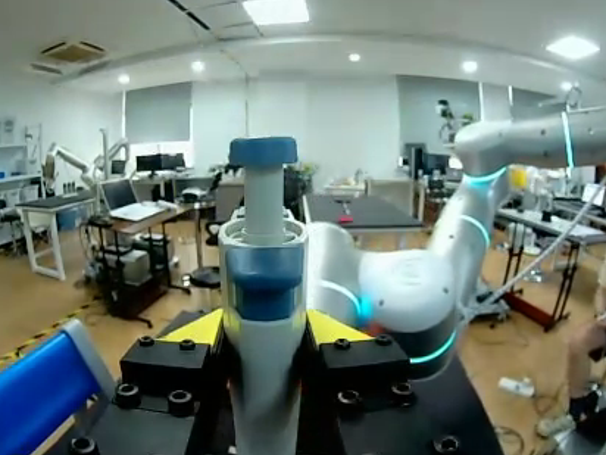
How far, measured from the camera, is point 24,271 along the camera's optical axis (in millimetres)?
2346

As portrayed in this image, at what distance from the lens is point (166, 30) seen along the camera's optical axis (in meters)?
2.762

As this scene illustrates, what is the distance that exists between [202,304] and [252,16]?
9.073 ft

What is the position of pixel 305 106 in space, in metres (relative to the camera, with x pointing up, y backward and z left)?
(2.010, -4.975, -0.070)

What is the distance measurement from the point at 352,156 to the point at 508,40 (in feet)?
10.380

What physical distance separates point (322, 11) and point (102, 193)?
269.3cm

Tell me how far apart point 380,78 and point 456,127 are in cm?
329.2

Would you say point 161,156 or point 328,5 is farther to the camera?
point 161,156

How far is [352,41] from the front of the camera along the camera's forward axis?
328.1cm

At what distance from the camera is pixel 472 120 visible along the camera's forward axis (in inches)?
81.14

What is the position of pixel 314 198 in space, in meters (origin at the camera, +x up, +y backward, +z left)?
(0.255, -2.728, -0.098)

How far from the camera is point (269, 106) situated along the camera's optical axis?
500.6 centimetres

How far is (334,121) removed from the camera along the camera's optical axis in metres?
5.016

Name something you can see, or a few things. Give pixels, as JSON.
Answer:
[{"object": "blue-and-white pipette", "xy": [264, 314]}]

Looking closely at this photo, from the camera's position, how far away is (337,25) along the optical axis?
303.3 cm

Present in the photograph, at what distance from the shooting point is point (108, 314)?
1.967m

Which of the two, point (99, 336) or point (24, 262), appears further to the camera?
point (24, 262)

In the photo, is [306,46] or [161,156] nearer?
[306,46]
